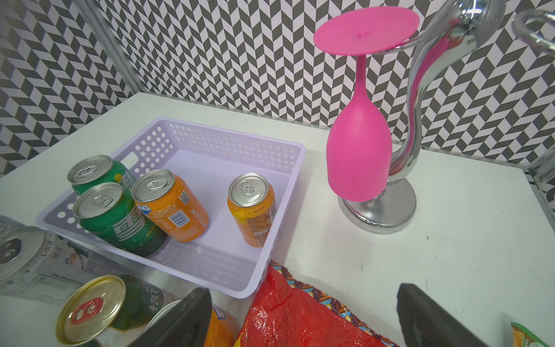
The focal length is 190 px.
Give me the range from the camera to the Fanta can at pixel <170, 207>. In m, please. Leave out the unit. 0.267
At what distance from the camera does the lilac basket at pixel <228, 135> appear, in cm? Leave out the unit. 38.4
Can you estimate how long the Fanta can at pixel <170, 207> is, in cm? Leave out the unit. 12.0
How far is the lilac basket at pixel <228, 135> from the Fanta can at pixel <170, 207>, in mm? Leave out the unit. 172
